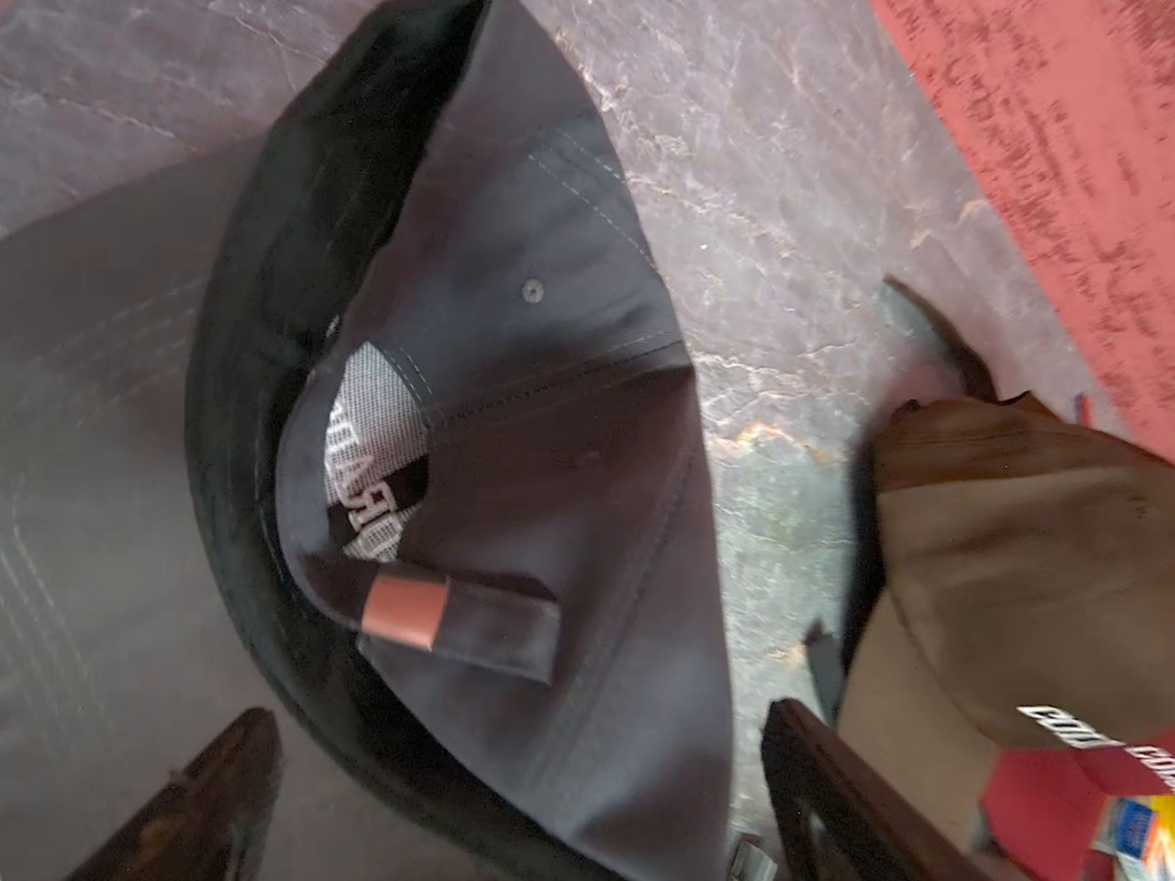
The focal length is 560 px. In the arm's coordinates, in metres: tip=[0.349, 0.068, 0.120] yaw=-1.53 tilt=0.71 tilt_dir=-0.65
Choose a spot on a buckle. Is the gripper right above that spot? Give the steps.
Buckle: pixel (405, 602)
Going straight down, the gripper lands at: (430, 646)
Offset right in the picture ≈ -0.005 m
Offset up in the picture ≈ 0.009 m
Picture right, in the arm's axes = (cos(yaw), sin(yaw)) = (cos(-1.53), sin(-1.53)) = (0.041, -0.999)
Picture up, in the arm's axes = (-sin(yaw), cos(yaw)) = (0.999, 0.041)
Move = offset right × picture right + offset up × picture up = -0.005 × (0.041, -0.999) + 0.009 × (0.999, 0.041) = (0.009, 0.005) m
New position = tip + move = (0.349, 0.068) + (0.009, 0.005) = (0.358, 0.073) m
Length of the move = √(0.009² + 0.005²) = 0.010 m
Lined up (within 0.02 m)? 0.010 < 0.02, so yes
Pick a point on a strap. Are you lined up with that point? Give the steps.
Strap: pixel (498, 632)
Going straight down, the gripper lands at: (430, 646)
Offset right in the picture ≈ 0.014 m
Offset up in the picture ≈ 0.003 m
Picture right, in the arm's axes = (cos(yaw), sin(yaw)) = (cos(-1.53), sin(-1.53)) = (0.041, -0.999)
Picture up, in the arm's axes = (-sin(yaw), cos(yaw)) = (0.999, 0.041)
Move = offset right × picture right + offset up × picture up = 0.014 × (0.041, -0.999) + 0.003 × (0.999, 0.041) = (0.004, -0.014) m
New position = tip + move = (0.349, 0.068) + (0.004, -0.014) = (0.353, 0.054) m
Length of the move = √(0.004² + (-0.014)²) = 0.015 m
Lined up (within 0.02 m)? 0.015 < 0.02, so yes
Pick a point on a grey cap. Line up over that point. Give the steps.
Grey cap: pixel (550, 406)
Going straight down, the gripper lands at: (430, 646)
Offset right in the picture ≈ 0.048 m
Offset up in the picture ≈ 0.058 m
Picture right, in the arm's axes = (cos(yaw), sin(yaw)) = (cos(-1.53), sin(-1.53)) = (0.041, -0.999)
Picture up, in the arm's axes = (-sin(yaw), cos(yaw)) = (0.999, 0.041)
Move = offset right × picture right + offset up × picture up = 0.048 × (0.041, -0.999) + 0.058 × (0.999, 0.041) = (0.060, -0.046) m
New position = tip + move = (0.349, 0.068) + (0.060, -0.046) = (0.409, 0.022) m
Length of the move = √(0.060² + (-0.046)²) = 0.076 m
Lined up already (within 0.02 m)? 0.076 ≥ 0.02, so no
